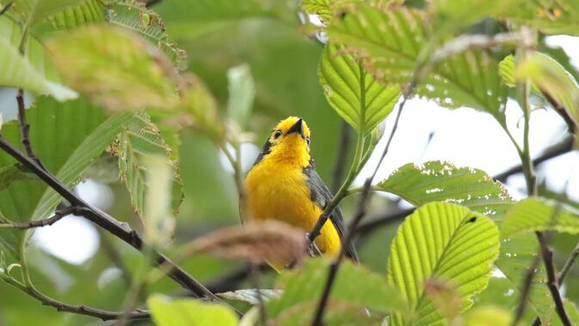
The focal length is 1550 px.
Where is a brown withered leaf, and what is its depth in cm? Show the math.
Pixel: (255, 243)
Endpoints: (189, 245), (306, 243)
Apparent size = √((306 − 189)² + (245 − 243)²) = 117 px
True size ≈ 4.8 cm
Depth = focal length × true size / apparent size = 1550 × 4.8 / 117 = 63.6 cm
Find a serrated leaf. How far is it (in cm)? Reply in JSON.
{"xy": [446, 262], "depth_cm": 83.5}
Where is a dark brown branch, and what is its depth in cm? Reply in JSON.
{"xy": [77, 200], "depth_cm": 85.9}
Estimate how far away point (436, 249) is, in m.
0.831
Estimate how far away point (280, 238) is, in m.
0.629
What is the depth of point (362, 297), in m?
0.695
